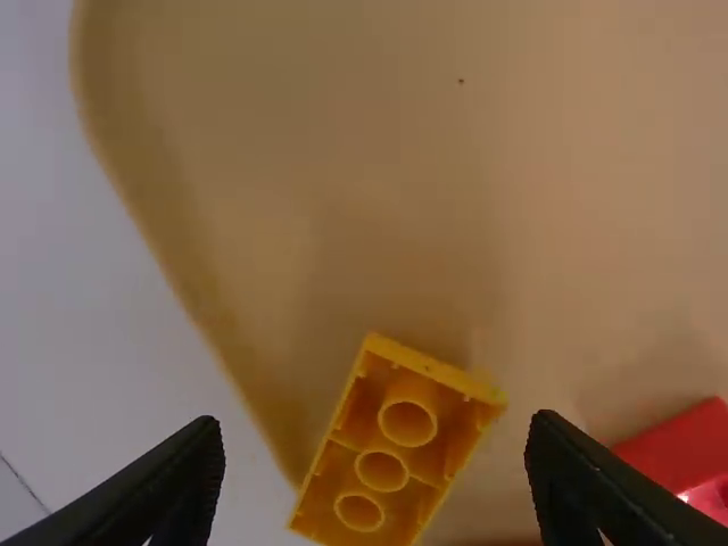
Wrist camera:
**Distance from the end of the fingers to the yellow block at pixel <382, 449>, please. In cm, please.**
Roughly 1.0 centimetres

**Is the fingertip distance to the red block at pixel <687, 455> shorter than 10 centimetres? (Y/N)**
Y

